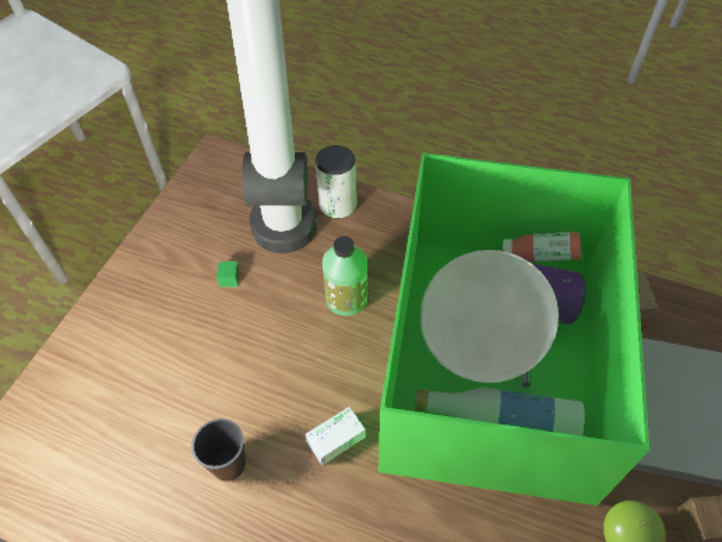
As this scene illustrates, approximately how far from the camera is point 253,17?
866 millimetres

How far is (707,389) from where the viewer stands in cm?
100.3

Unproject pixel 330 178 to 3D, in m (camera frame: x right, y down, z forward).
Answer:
(-0.049, -0.151, 1.127)

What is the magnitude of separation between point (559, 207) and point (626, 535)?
1.525ft

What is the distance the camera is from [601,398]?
0.971 m

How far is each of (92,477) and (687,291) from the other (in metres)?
0.949

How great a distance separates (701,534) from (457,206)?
0.559m

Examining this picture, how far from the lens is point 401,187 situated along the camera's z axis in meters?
2.088

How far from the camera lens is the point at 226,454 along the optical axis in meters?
0.986

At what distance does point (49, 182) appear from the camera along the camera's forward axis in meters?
2.116

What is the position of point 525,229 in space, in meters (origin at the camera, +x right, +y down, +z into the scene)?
(0.265, -0.066, 1.105)

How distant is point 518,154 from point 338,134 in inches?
22.62

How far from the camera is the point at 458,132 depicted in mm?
2215

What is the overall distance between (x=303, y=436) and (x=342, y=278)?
23.2cm

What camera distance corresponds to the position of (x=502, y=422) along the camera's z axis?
37.56 inches

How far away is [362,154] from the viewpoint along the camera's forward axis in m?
2.165

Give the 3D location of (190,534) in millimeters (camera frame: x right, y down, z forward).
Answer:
(-222, 344, 933)
